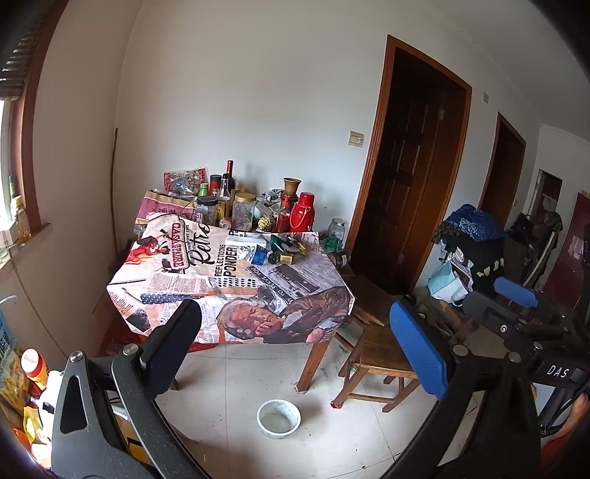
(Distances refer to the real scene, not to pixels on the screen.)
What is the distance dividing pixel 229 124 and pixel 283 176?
420 millimetres

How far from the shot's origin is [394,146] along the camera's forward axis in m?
1.96

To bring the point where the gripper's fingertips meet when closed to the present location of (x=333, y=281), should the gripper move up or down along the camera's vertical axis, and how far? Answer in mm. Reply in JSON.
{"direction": "down", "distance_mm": 116}

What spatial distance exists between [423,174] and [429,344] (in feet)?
6.71

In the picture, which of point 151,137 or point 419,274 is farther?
point 419,274

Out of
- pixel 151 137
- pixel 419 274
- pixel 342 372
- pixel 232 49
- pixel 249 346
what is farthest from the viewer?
pixel 419 274

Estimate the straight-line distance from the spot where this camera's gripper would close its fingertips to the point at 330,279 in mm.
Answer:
654

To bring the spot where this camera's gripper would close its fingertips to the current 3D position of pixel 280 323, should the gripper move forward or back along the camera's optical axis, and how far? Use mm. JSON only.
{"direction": "forward", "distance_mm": 532}

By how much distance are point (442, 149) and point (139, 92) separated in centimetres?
217.4

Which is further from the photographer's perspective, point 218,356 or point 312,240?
point 218,356

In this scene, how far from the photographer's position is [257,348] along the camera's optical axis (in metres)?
1.24

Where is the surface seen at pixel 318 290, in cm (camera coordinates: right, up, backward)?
(7.1, -16.8, -69.6)

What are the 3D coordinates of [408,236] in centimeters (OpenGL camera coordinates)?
(105.0, 0.9, -192.0)

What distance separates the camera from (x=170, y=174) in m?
1.08

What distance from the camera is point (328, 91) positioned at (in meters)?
1.05

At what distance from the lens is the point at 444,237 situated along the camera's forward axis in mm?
1514

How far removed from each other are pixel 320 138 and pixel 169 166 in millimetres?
855

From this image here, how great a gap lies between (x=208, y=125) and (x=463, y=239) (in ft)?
6.13

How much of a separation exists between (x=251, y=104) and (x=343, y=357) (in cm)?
156.2

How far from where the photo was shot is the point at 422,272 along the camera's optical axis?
1821 mm

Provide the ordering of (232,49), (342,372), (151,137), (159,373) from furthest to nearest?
(342,372)
(151,137)
(232,49)
(159,373)

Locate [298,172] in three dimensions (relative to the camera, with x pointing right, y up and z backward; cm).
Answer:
(1.7, 36.4, -124.8)

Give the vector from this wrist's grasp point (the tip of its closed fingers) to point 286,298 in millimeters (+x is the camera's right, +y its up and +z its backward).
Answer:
(-25, -142, -512)

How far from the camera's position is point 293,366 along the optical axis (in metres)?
1.16

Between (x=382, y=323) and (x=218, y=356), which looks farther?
(x=218, y=356)

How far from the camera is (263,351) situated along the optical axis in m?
1.23

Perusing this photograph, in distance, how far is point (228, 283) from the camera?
65.7 cm
